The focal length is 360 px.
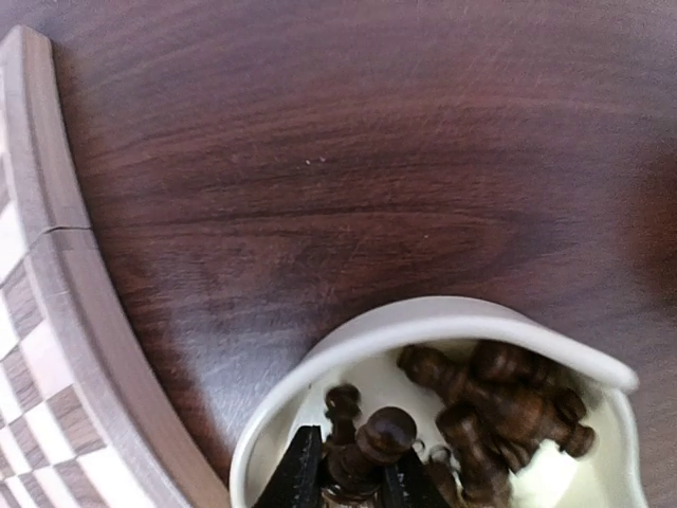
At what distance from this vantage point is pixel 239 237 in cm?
12.5

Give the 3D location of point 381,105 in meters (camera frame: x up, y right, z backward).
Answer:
(0.050, 0.013, -0.117)

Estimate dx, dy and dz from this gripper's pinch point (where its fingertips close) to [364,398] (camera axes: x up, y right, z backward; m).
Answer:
(0.008, 0.005, -0.016)

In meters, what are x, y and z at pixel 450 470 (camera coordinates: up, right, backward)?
(-0.072, 0.035, -0.099)

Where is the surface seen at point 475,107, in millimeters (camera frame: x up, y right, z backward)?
(50, 46, -113)

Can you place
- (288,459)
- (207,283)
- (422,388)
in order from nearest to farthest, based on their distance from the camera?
(288,459) < (422,388) < (207,283)

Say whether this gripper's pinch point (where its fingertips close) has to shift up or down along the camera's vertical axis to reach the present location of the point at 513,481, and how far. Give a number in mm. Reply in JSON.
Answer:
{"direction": "down", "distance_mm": 24}

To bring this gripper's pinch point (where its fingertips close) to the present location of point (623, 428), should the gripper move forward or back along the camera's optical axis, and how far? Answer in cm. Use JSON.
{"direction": "back", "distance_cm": 1.9}

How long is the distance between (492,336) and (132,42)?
0.189m

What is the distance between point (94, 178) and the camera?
135 millimetres

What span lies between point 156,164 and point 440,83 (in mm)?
114

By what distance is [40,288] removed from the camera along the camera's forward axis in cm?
11.2

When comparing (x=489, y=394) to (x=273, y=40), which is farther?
(x=273, y=40)

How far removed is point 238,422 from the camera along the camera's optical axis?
0.417ft

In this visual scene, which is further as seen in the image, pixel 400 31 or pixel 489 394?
pixel 400 31

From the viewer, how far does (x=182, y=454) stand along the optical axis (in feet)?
0.390

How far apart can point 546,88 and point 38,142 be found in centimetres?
21.3

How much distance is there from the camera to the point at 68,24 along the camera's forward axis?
0.457 feet

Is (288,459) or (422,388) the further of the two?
(422,388)

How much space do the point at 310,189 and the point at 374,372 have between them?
6.4 centimetres

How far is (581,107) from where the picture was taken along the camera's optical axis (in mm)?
107

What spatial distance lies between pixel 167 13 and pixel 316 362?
16.4cm

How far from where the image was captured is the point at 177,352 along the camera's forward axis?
130 mm

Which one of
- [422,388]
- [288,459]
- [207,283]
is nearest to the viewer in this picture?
[288,459]

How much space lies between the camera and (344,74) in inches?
4.68

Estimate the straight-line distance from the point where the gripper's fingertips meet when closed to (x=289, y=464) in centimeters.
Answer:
2.7

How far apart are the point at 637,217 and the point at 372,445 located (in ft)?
0.408
